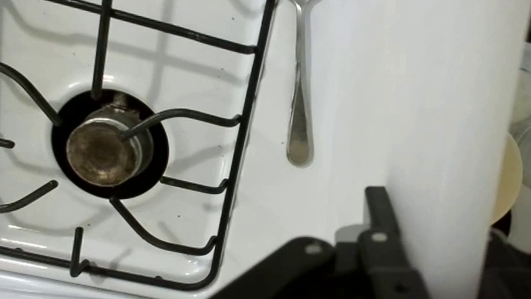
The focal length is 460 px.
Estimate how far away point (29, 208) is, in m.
0.43
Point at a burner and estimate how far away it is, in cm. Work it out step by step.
Pixel: (114, 167)
Opposite edges: (52, 144), (167, 144)
Apparent span = 167 - 52 = 115 px
Real span ~ 10.1 cm
Depth = focal length * real span / apparent span = 460 * 10.1 / 115 = 40.4 cm
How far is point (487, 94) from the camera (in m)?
0.10
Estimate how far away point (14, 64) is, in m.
0.39
